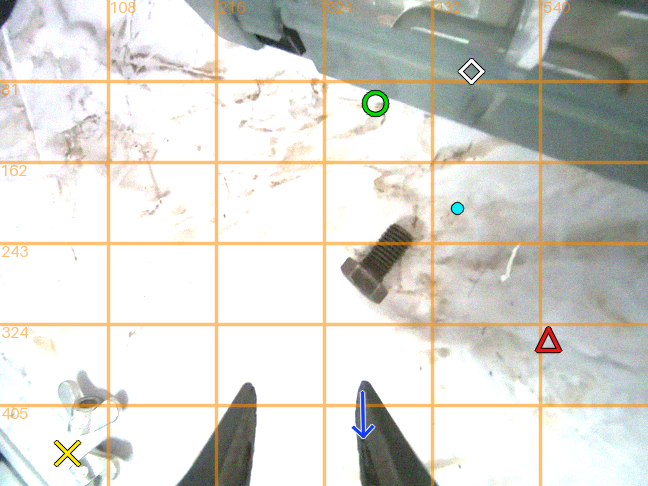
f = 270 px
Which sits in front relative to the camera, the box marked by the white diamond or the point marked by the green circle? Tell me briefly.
The box marked by the white diamond is the nearer one.
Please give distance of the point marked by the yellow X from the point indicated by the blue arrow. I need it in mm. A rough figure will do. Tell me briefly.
My estimate is 267 mm.
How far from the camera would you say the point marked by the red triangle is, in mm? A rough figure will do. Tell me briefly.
Estimated at 127 mm.
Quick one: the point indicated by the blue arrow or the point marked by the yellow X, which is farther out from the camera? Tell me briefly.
The point marked by the yellow X.
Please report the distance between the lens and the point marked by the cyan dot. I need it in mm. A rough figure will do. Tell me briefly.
About 134 mm.
